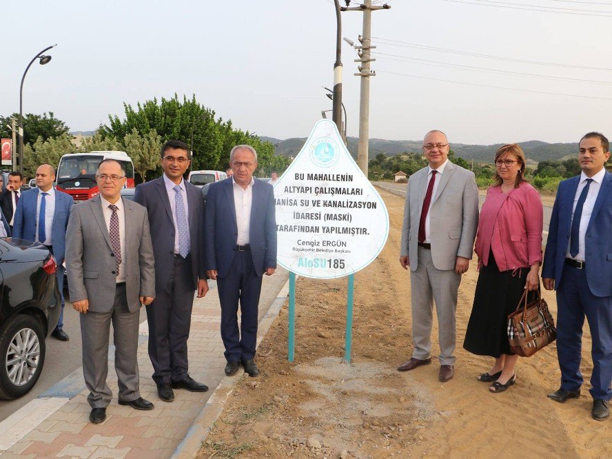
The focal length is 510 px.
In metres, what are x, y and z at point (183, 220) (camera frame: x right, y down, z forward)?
(-1.01, -0.07, 4.24)

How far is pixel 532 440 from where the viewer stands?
11.4ft

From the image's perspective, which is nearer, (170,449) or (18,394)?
(170,449)

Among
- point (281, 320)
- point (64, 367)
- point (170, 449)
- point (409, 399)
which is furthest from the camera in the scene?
point (281, 320)

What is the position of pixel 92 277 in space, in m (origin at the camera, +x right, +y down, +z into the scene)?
(-1.54, 0.35, 3.71)

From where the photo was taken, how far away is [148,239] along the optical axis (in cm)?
398

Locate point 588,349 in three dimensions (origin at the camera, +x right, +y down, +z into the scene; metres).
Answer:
(3.05, 1.29, 5.47)

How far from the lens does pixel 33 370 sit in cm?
457

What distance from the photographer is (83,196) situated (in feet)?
60.0

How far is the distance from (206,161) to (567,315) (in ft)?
152

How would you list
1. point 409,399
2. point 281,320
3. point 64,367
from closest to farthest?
1. point 409,399
2. point 64,367
3. point 281,320

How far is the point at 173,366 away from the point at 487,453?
103 inches

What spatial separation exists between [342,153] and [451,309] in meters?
1.73

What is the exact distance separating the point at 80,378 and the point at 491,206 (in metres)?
3.94

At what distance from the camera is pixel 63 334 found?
6012 mm

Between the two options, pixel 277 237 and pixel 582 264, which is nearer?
pixel 582 264

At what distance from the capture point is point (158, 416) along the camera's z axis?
3.99 meters

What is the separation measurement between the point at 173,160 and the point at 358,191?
5.54ft

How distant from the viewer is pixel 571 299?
4.06 metres

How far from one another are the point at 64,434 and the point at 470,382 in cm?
330

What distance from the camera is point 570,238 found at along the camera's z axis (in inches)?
159

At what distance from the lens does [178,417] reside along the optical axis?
3.98 metres

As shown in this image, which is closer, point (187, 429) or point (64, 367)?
point (187, 429)
